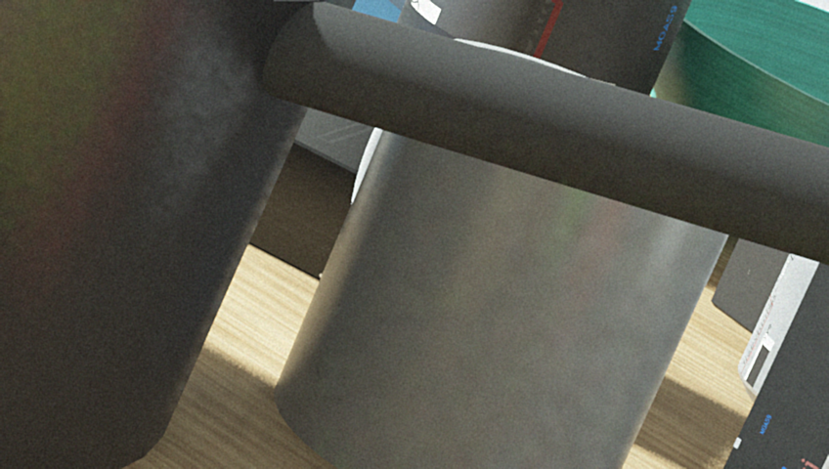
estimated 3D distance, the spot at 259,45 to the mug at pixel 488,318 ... 110 mm
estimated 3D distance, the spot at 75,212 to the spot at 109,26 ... 41 mm
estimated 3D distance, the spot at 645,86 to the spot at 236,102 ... 414 mm
